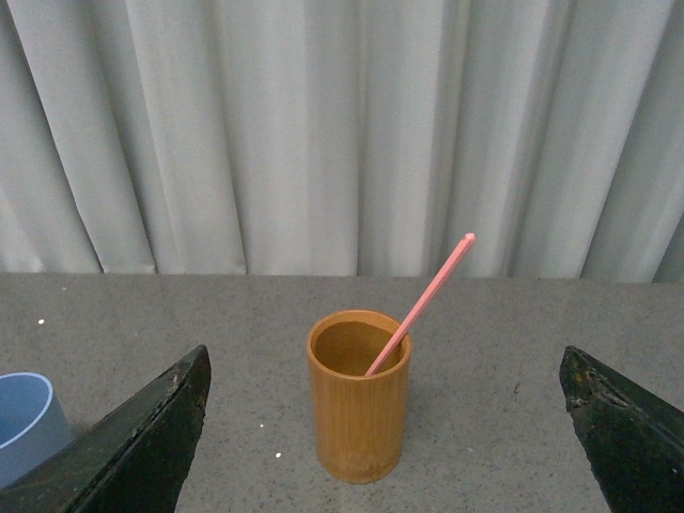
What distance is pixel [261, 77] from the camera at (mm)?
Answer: 529mm from the camera.
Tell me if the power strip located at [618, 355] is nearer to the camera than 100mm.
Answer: I can't find the power strip in this picture.
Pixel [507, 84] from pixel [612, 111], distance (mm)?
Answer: That's roughly 141mm.
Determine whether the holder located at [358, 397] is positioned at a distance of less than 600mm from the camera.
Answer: Yes
